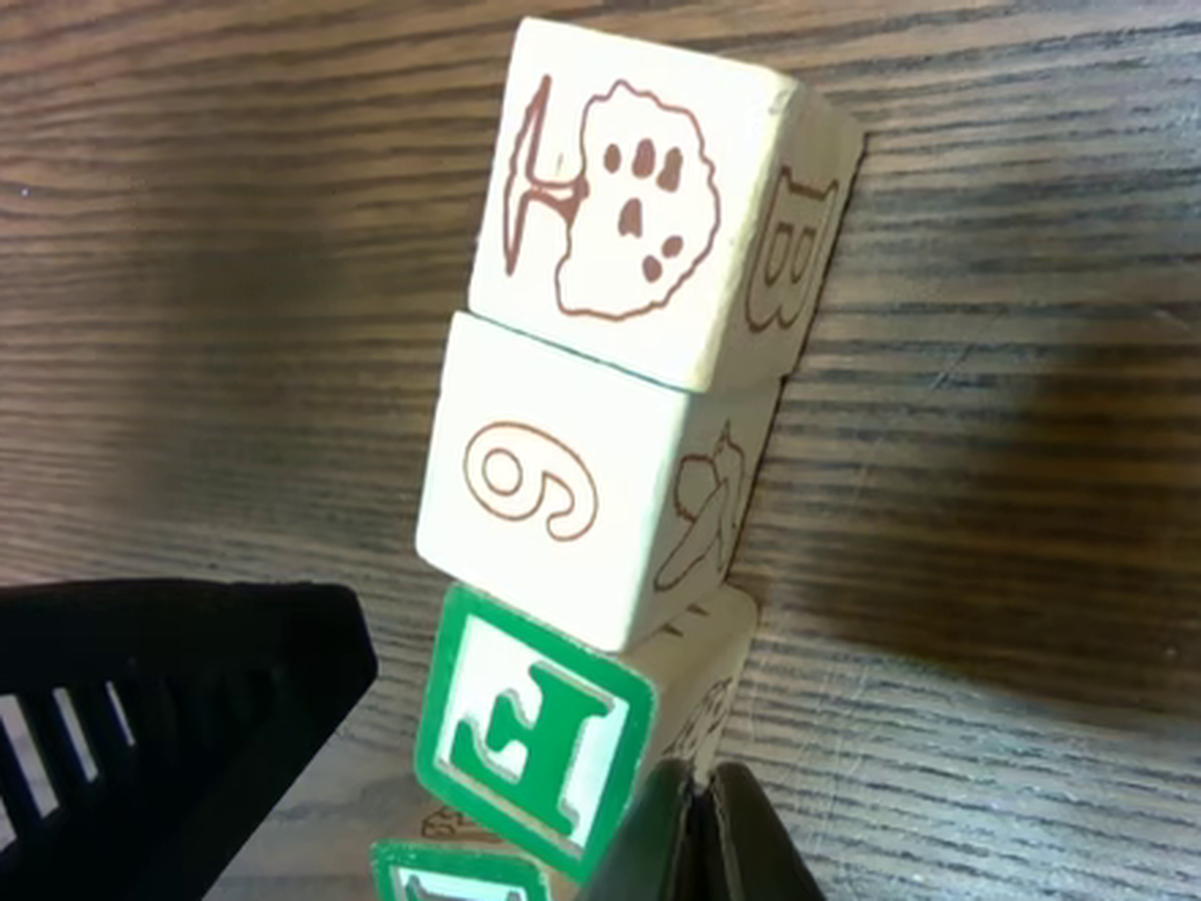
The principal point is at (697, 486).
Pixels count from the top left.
Could you estimate the x, y, z coordinates of the printed symbol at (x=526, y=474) relative to the camera? I'd like them in inches, and the axes are x forward, y right, z up. Answer: (3.8, -0.7, 0.0)
